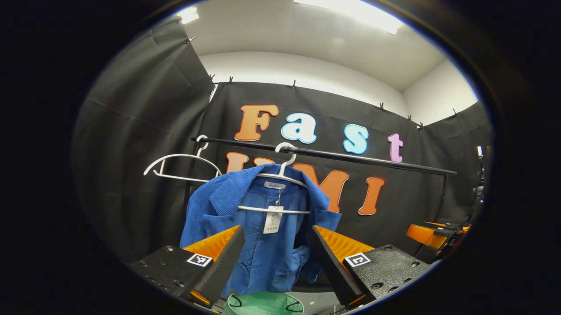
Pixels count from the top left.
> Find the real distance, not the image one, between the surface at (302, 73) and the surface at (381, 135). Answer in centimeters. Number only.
129.6
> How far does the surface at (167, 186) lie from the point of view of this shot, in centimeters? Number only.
66.5
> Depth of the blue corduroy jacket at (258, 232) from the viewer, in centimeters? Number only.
33.3
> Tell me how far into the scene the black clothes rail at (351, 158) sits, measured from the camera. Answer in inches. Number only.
11.3
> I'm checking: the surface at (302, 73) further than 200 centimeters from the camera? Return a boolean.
false
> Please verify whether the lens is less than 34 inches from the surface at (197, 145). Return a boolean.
true
